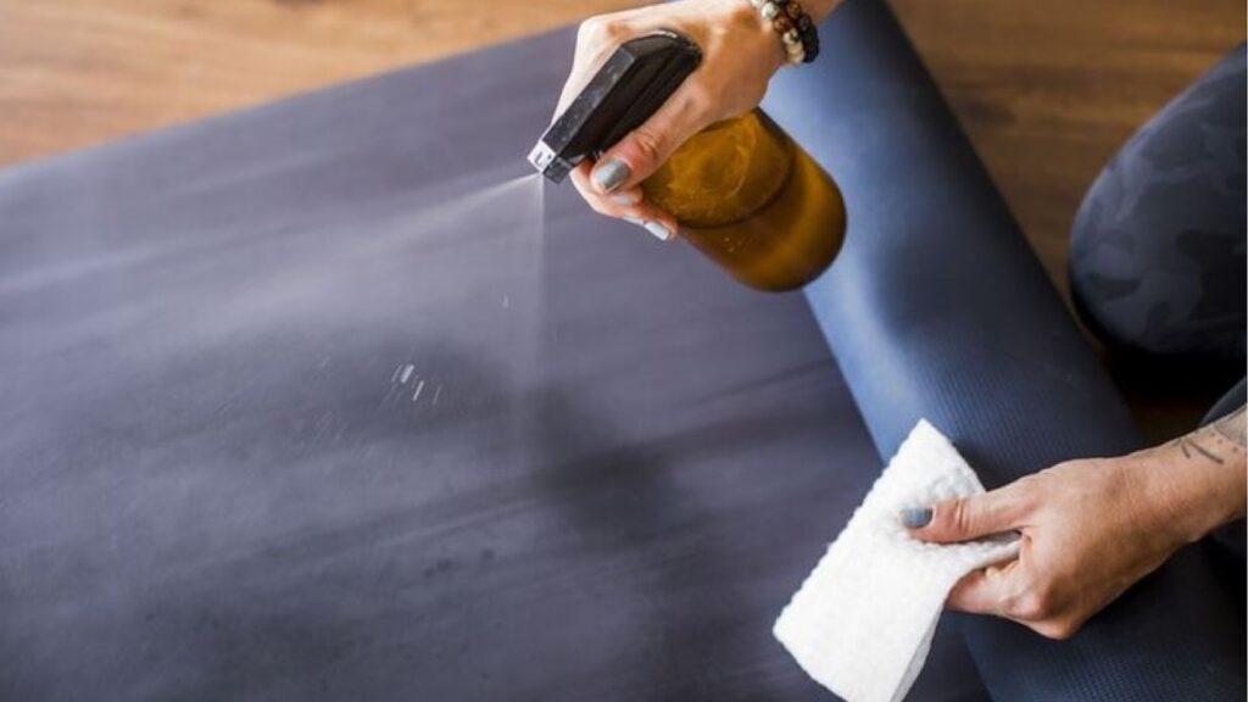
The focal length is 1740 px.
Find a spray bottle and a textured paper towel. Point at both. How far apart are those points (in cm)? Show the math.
Spray bottle: at (709, 168), depth ≈ 86.2 cm
Textured paper towel: at (886, 580), depth ≈ 86.7 cm
Gap across the image ≈ 22.3 cm
Depth gap = 86.7 - 86.2 = 0.5 cm
Distance = sqrt(gap across the image^2 + depth gap^2) = sqrt(22.3^2 + 0.5^2) = 22.3 cm
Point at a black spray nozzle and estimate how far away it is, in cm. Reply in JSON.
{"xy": [616, 100], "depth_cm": 78.3}
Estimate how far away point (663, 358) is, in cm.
103.3
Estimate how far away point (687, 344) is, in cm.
103.7
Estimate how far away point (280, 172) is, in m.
1.131
